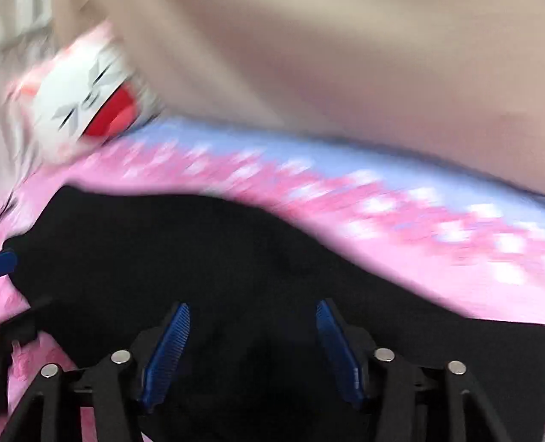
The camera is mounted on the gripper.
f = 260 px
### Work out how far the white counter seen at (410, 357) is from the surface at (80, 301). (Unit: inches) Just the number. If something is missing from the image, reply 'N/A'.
N/A

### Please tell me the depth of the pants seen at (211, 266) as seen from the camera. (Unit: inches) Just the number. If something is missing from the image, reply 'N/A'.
8.8

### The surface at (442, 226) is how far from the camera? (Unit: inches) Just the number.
10.0

